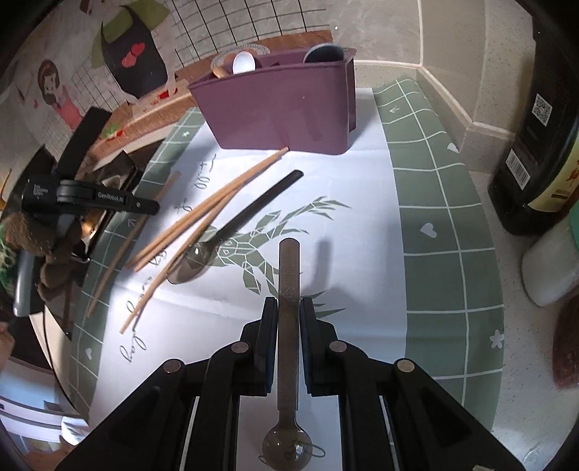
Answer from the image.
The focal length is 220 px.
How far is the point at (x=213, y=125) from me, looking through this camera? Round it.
25 cm

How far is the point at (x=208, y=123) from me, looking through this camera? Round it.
24 cm

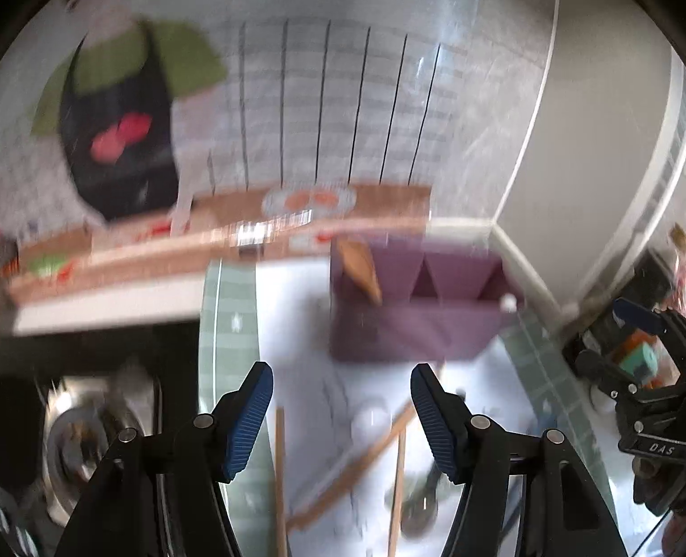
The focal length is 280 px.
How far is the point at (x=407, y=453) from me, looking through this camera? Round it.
22 cm

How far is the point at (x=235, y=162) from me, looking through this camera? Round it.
27 cm

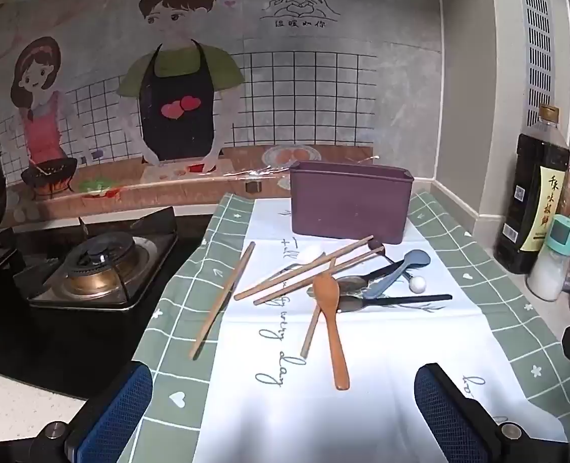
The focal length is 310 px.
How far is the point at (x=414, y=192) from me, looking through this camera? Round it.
63 cm

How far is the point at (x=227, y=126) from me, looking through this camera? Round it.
60 cm

